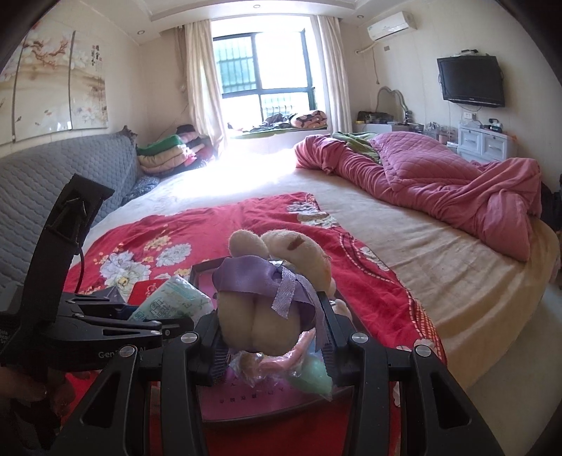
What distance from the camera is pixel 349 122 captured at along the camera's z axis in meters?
2.635

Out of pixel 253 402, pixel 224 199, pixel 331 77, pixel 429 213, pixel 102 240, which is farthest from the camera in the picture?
pixel 331 77

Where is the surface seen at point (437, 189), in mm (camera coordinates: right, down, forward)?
(472, -149, 498)

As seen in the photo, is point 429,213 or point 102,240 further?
point 102,240

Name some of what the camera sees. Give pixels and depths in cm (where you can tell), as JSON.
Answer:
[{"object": "grey headboard", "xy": [52, 186]}, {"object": "purple ribbon", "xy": [277, 297], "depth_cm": 8.7}, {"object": "rumpled pink quilt", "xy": [456, 186], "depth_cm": 49.3}]

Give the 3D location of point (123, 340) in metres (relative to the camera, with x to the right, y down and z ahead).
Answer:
(-0.087, 0.057, 0.090)

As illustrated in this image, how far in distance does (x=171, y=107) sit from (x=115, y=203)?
6.205 feet

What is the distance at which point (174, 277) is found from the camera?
0.200 m

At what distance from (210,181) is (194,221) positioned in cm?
60.0

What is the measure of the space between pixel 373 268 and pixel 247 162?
144.3cm

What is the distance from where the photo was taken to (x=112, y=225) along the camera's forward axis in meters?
0.813

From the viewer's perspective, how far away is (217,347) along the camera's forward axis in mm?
76

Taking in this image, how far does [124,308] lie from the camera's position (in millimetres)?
159

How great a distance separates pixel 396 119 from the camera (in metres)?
2.648

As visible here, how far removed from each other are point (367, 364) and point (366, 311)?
25.8cm

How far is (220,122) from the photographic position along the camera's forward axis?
2.352 metres

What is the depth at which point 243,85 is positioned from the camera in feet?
9.557

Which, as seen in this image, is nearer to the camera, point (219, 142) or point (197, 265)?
point (197, 265)
